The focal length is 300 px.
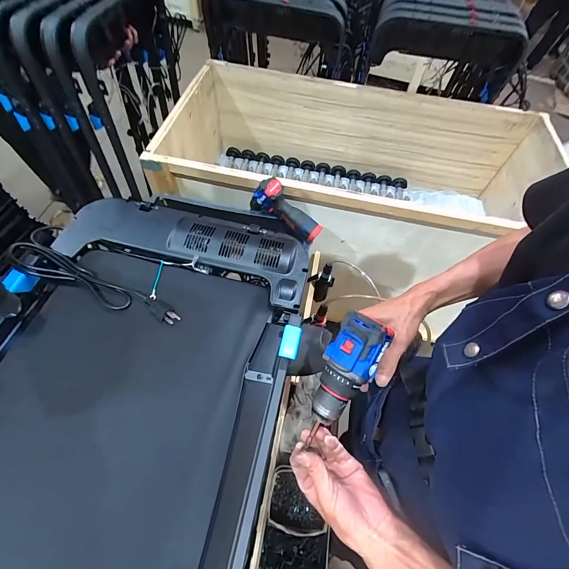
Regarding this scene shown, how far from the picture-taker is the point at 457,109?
1.195 m

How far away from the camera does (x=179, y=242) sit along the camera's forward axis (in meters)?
0.584

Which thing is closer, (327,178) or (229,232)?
(229,232)

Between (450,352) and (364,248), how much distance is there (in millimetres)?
746

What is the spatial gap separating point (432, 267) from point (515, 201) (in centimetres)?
53.3

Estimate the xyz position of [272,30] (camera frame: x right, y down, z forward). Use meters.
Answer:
(-0.043, -0.922, 1.102)

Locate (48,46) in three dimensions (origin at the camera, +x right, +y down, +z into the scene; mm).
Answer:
(-576, -582, 743)

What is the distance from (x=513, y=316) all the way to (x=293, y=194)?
2.199ft

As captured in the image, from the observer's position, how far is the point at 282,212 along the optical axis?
802 mm

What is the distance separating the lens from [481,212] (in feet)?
4.559

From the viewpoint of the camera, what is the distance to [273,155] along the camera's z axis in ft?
4.528

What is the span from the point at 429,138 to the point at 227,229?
44.32 inches

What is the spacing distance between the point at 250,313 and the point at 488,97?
1270 millimetres

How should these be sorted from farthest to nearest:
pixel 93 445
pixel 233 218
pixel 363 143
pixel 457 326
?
1. pixel 363 143
2. pixel 233 218
3. pixel 93 445
4. pixel 457 326

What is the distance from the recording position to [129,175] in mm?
1054

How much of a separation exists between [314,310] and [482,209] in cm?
97.9

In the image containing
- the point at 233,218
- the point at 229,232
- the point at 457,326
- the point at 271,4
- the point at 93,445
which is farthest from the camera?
the point at 271,4

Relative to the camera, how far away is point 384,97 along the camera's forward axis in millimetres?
1164

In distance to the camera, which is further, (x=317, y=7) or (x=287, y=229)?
(x=317, y=7)

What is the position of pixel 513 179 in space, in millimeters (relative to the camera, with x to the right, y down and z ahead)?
(922, -421, 1225)

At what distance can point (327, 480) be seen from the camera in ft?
1.188

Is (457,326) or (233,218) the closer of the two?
(457,326)

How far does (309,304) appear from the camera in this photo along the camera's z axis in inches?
35.60
